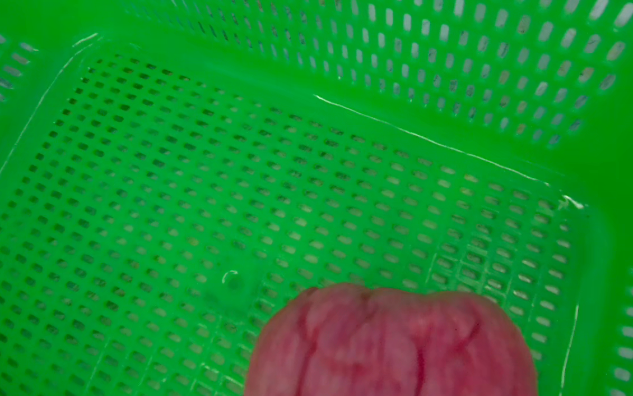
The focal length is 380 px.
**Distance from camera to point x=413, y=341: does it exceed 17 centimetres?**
No

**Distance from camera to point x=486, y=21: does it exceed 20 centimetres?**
No

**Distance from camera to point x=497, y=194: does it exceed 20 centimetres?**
No

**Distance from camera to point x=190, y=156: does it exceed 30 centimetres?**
No

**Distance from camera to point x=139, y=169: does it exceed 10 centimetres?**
Yes

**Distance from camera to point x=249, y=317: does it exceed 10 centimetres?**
Yes

